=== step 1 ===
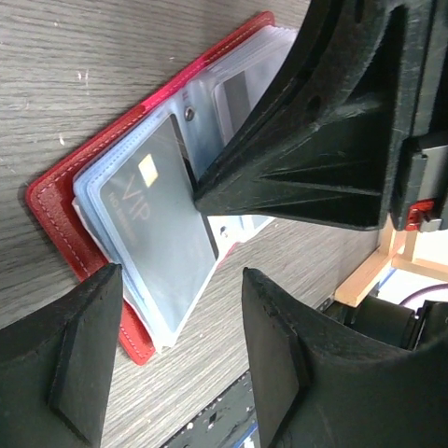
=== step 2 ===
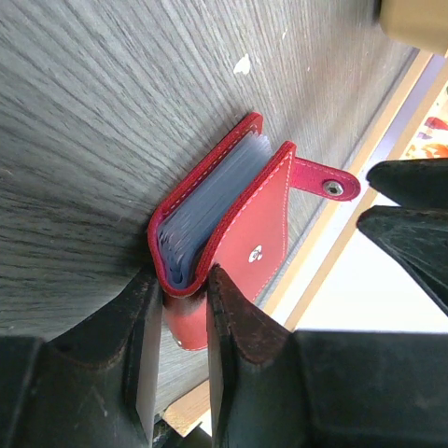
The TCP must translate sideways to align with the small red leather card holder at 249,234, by 2.5 centimetres to the right.
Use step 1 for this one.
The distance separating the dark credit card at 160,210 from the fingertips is 3.1 centimetres.
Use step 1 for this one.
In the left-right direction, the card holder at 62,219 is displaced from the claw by 4.1 centimetres to the left.
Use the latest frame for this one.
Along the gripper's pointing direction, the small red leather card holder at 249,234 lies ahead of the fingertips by 1.2 centimetres.
